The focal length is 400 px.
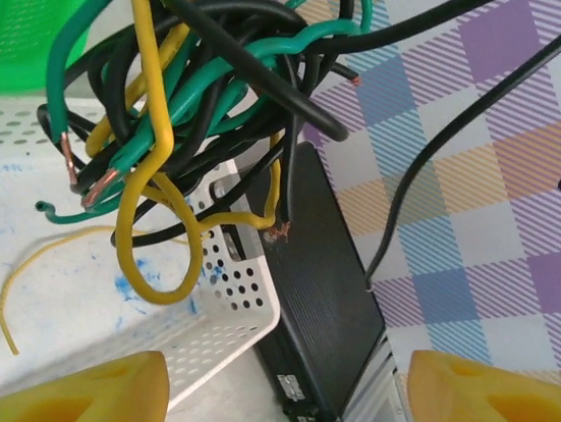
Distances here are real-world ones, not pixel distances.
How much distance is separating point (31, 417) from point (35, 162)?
295 mm

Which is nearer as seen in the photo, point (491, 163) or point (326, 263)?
point (326, 263)

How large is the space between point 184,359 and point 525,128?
533 millimetres

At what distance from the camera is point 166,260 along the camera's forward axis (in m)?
0.383

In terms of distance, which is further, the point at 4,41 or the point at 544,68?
the point at 544,68

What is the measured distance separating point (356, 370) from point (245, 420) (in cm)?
15.0

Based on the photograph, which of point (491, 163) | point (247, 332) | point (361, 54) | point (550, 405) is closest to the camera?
point (550, 405)

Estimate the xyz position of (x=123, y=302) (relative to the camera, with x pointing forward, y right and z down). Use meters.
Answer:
(0.339, -0.134, 0.078)

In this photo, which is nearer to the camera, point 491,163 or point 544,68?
point 544,68

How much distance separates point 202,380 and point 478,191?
0.497 meters

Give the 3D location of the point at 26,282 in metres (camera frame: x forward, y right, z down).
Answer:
(0.285, -0.182, 0.052)

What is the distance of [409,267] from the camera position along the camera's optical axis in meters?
0.674

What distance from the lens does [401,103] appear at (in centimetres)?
63.9

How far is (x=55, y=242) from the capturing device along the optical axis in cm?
30.4

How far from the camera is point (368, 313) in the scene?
1.768 ft

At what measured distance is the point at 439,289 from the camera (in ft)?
2.143

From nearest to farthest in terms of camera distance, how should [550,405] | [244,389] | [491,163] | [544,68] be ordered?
[550,405]
[244,389]
[544,68]
[491,163]

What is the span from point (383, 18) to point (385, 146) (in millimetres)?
198

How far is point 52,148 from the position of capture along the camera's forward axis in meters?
0.314

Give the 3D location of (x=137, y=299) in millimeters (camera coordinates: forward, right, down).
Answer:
(349, -125, 77)

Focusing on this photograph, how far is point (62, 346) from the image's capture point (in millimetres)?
292

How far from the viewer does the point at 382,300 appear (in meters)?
0.711

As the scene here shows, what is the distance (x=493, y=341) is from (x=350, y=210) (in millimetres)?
311
